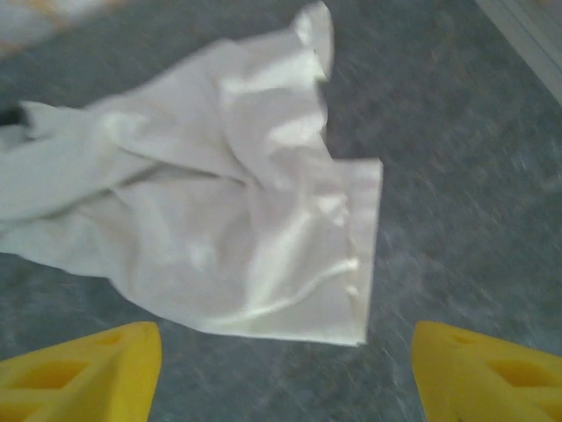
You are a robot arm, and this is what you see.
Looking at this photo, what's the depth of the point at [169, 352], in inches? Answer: 10.3 inches
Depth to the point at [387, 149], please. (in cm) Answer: 28.7 centimeters
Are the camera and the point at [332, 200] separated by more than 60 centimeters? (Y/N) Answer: N
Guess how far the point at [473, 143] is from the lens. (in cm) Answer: 27.7 centimeters
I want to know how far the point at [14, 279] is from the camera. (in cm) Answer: 30.6 centimeters
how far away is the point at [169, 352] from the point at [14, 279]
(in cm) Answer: 16.7 centimeters
